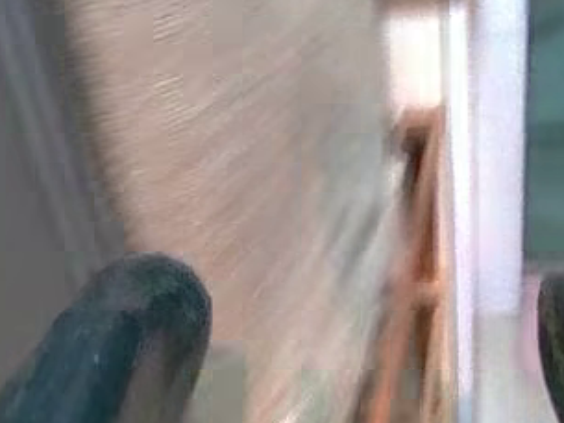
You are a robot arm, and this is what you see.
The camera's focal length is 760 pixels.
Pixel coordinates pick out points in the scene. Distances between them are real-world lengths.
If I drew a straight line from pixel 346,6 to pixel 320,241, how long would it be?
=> 11.8cm
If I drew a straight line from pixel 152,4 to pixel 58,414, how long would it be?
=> 13.9cm
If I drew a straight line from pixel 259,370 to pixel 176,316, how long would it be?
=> 17.2cm
